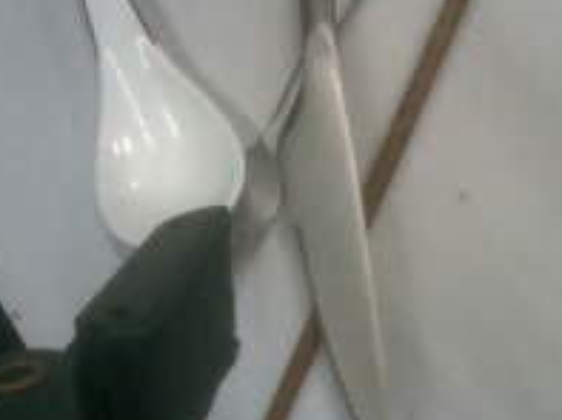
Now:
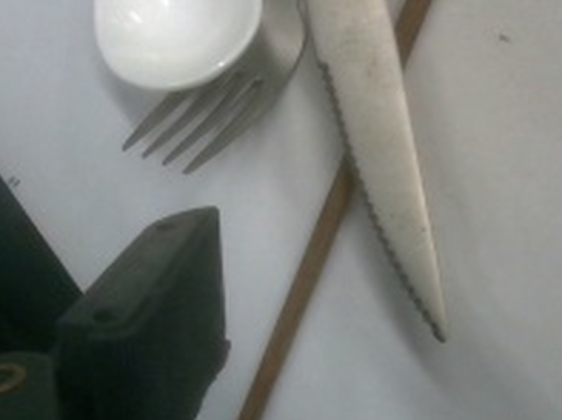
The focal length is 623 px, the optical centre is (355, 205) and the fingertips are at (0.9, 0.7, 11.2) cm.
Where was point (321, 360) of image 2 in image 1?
out of view
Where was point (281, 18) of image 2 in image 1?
[261, 176]
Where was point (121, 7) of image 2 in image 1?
[121, 176]
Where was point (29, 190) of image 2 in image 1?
[30, 322]
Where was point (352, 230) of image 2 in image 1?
[318, 375]
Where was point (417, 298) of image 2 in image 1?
out of view
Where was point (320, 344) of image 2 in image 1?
out of view
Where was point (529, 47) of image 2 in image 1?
[485, 205]
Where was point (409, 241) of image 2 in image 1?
[367, 397]
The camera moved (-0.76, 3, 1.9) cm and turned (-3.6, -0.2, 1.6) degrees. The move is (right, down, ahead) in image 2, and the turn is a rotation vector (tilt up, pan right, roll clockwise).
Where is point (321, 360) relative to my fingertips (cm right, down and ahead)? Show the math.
Match in image 1: out of view, so can't triangulate
Depth by eye ≈ 15.5 cm
Right of the camera = (x - centre x) × depth / focal length = (321 - 355) × 15.5 / 623 = -0.8 cm
Down from the camera = (y - centre y) × depth / focal length = (360 - 205) × 15.5 / 623 = 3.9 cm
Offset = (right, down, depth) - fingertips = (-0.8, 3.9, 15.5) - (0.9, 0.7, 11.2) = (-1.7, 3.2, 4.3) cm
Between the fingers? no
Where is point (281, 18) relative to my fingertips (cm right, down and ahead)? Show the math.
Match in image 1: (261, 176)
Lens distortion: small
Without the rotation = (261, 176) rotated by (3.6, 0.2, -1.6) degrees = (261, 139)
Disparity in y = 139 - 18 = 121 px
Pixels from centre = 139 - 205 = -66 px
Depth = (focal length × move down - pixels from centre × move ahead) / disparity = (623 × 3 - (-66) × 1.9) / 121 = (1869 - (-125.4)) / 121 = 1994.4 / 121 = 16.5 cm
Right of the camera = (x - centre x) × depth / focal length = (281 - 355) × 16.5 / 623 = -2.0 cm
Down from the camera = (y - centre y) × depth / focal length = (18 - 205) × 16.5 / 623 = -5.0 cm
Offset = (right, down, depth) - fingertips = (-2.0, -5.0, 16.5) - (0.9, 0.7, 11.2) = (-2.9, -5.7, 5.3) cm
Between the fingers? no
